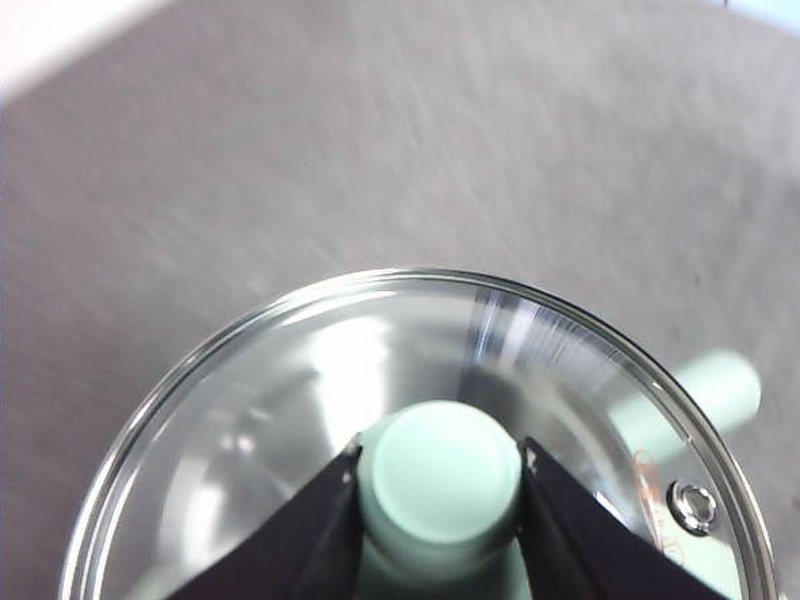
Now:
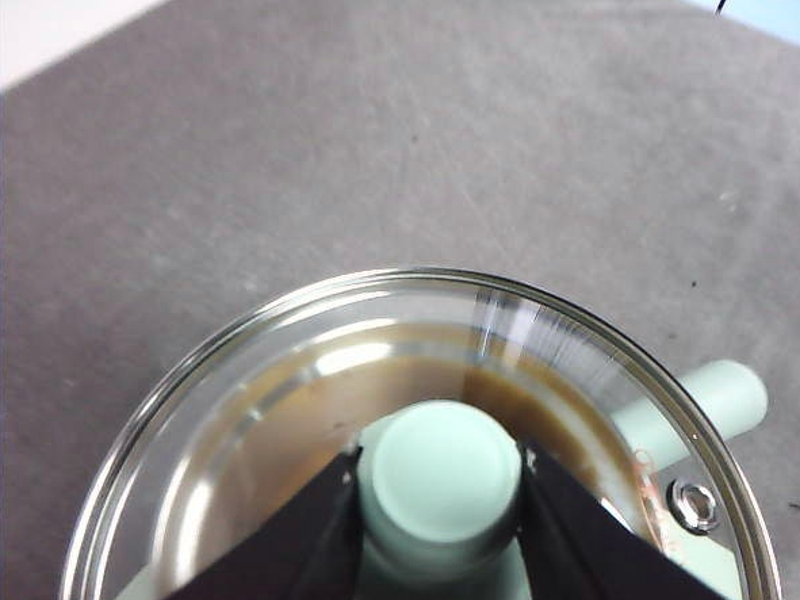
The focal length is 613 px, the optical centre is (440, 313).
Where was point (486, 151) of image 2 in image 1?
[489, 146]
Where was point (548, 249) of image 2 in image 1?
[551, 246]
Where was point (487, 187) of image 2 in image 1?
[490, 184]
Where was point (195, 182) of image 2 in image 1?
[198, 181]
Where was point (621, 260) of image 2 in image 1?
[625, 257]
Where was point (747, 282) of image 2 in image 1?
[751, 278]
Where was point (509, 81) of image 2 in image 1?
[512, 75]
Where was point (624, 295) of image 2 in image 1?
[627, 292]
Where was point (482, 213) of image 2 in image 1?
[485, 210]
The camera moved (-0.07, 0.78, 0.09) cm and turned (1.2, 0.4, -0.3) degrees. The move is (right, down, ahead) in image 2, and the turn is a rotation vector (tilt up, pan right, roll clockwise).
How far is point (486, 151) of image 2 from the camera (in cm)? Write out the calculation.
In image 1: (489, 146)
Lens distortion: small
Corrected for the turn = (489, 146) rotated by (-1.2, -0.4, 0.3) degrees = (485, 160)
Parallax in y = 160 − 151 = 9 px, too small to triangulate
Estimated depth ≈ 50.0 cm
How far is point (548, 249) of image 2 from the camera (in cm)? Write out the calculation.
In image 1: (551, 246)
Lens distortion: small
Corrected for the turn = (551, 246) rotated by (-1.2, -0.4, 0.3) degrees = (547, 260)
Parallax in y = 260 − 249 = 11 px
Pixels from centre = 260 − 313 = -53 px
Depth = (focal length × move down − pixels from centre × move ahead) / parallax = (613 × 0.78 − (-53) × 0.09) / 11 = (478.14 − (-4.77)) / 11 = 482.91 / 11 = 43.9 cm
